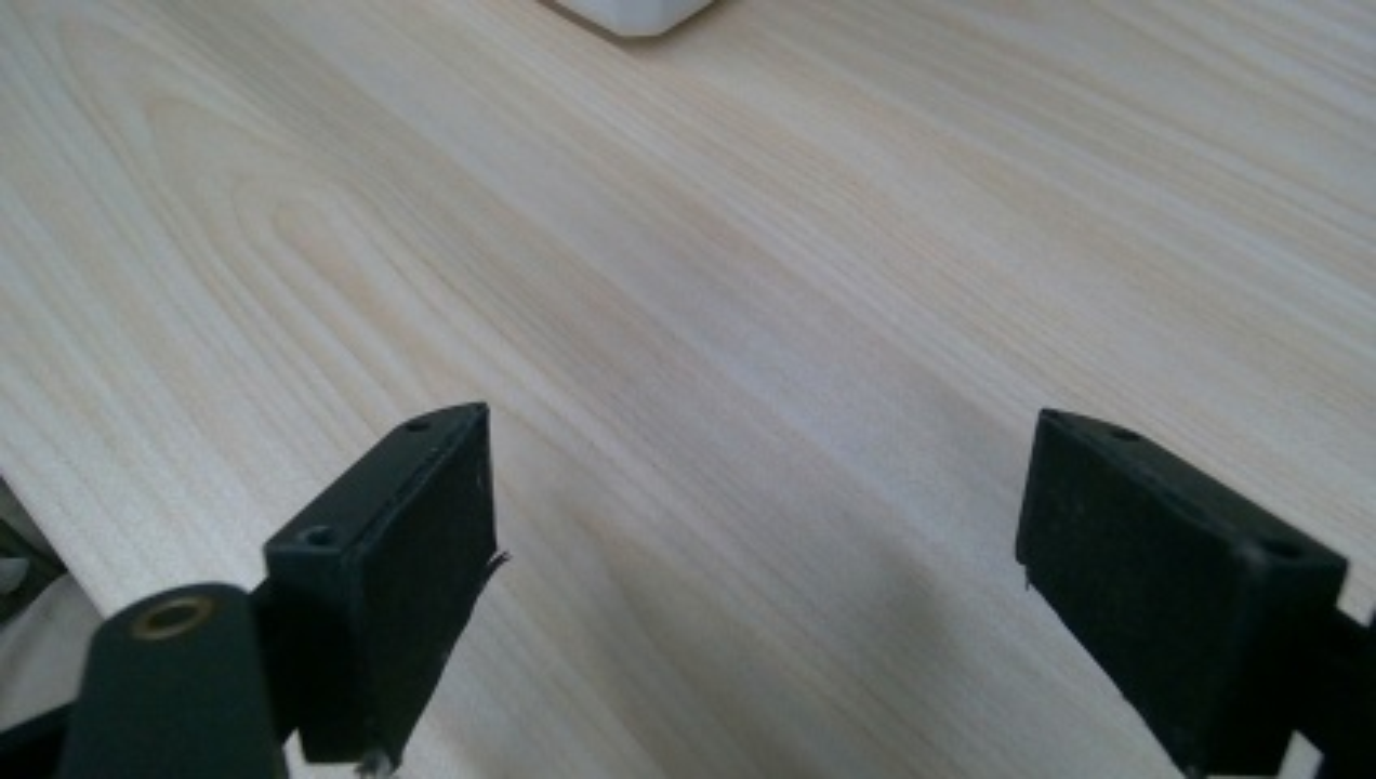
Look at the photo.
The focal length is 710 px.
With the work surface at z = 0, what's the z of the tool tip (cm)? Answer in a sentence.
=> To bring its tips level with the work surface, the hand must descend 1.9 cm.
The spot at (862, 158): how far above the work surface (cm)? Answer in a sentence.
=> The spot at (862, 158) is 0.0 cm above the work surface.
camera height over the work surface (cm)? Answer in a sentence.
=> The camera is 12.4 cm above the work surface.
